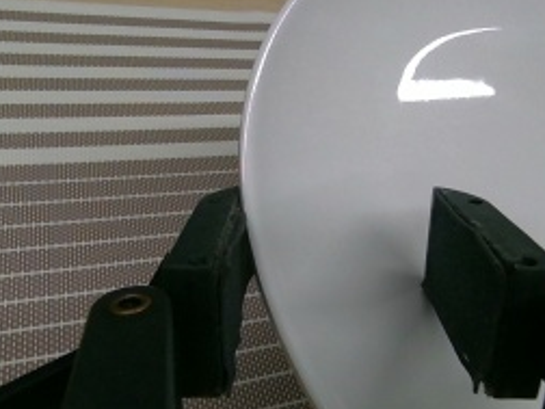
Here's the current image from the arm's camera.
(1) Find the depth of the spot at (x=228, y=221).
Solution: 87 mm
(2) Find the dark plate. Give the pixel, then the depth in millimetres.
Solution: This photo doesn't show any dark plate.
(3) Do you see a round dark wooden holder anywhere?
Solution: no
(4) Give the depth of the plate located at (x=535, y=161) relative to the camera.
Solution: 152 mm
